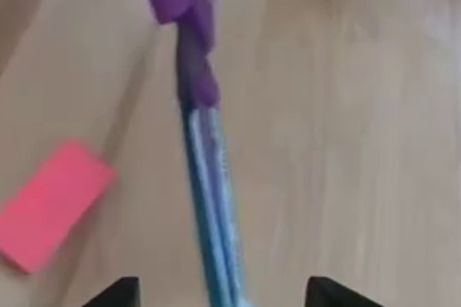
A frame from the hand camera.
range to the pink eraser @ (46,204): 0.158 meters
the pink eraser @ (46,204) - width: 0.020 meters
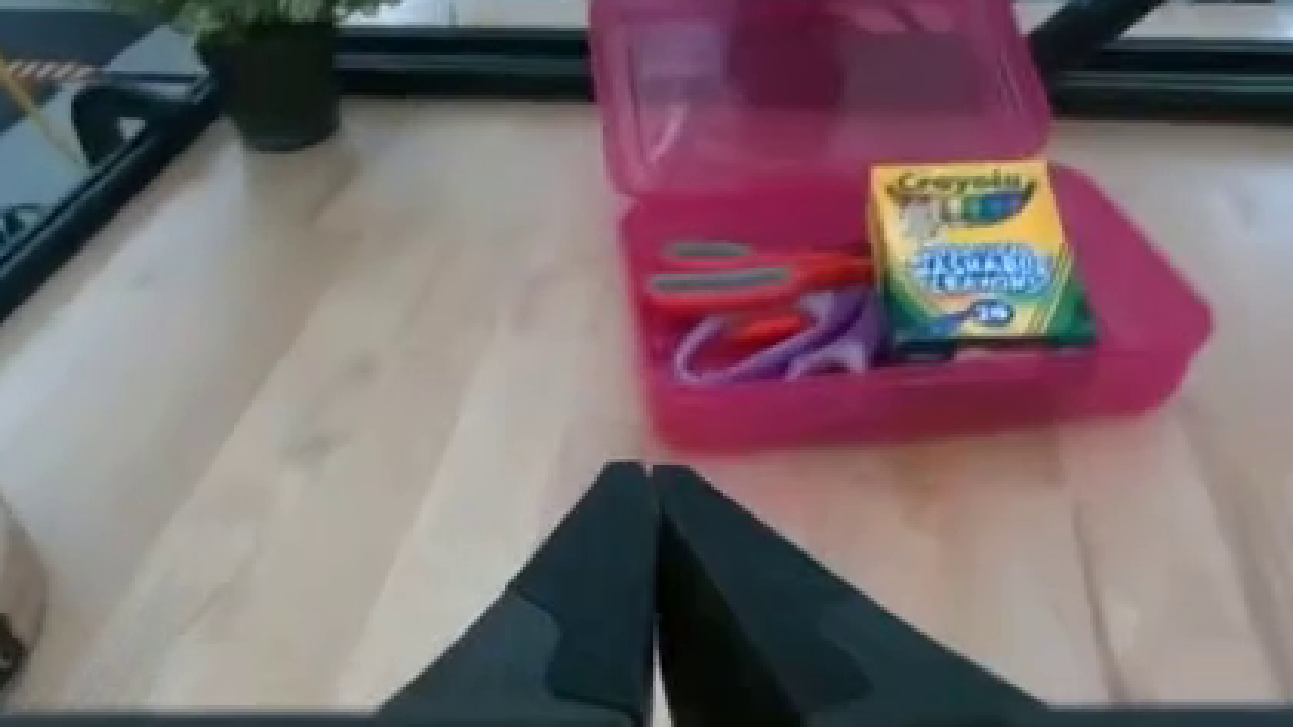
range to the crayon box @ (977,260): 0.390 meters
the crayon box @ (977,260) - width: 0.071 meters
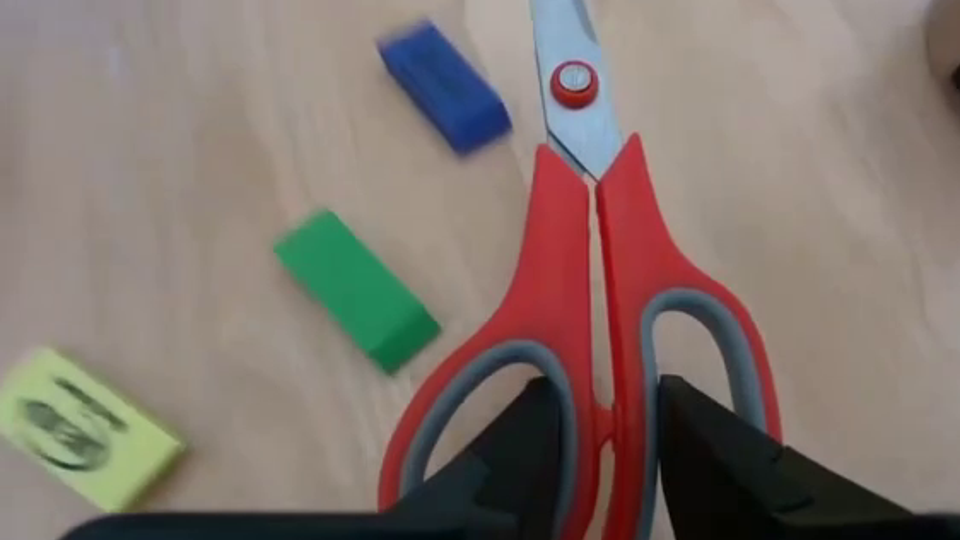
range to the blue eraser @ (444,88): 0.174 meters
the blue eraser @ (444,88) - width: 0.023 meters
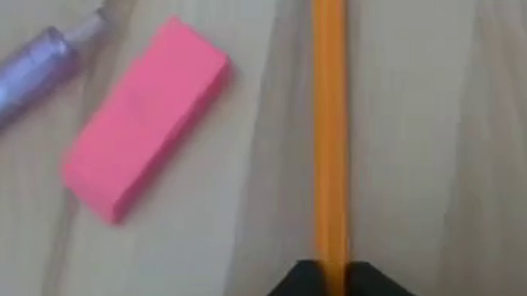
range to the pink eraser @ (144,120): 0.116 meters
